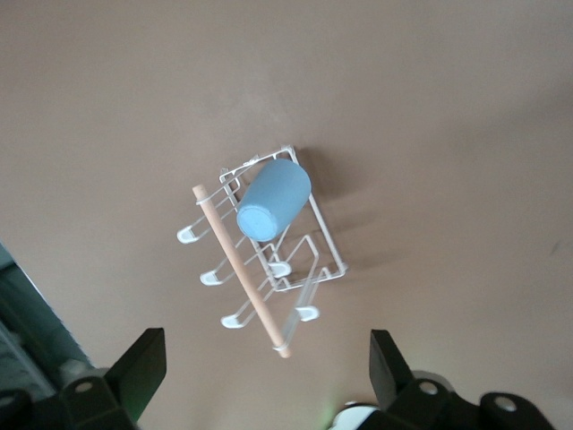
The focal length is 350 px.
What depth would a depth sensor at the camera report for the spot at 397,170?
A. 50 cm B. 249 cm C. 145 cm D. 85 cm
A. 50 cm
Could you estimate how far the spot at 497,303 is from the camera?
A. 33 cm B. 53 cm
B. 53 cm
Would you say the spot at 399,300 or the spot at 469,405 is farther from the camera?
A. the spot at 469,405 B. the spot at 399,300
B. the spot at 399,300
